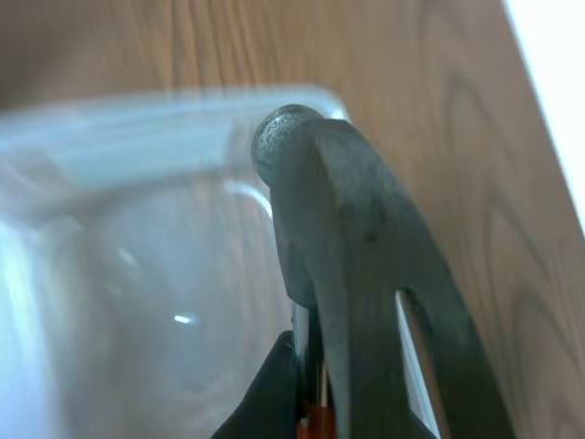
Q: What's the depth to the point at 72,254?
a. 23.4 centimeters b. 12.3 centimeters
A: a.
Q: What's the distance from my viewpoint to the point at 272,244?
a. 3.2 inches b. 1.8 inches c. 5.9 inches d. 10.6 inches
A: d.
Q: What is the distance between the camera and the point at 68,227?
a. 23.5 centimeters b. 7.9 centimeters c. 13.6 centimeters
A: a.
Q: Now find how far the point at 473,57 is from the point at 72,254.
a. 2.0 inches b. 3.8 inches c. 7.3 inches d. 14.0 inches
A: d.
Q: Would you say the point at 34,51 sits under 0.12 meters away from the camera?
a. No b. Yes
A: a.
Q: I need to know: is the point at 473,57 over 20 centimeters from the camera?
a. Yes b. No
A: a.
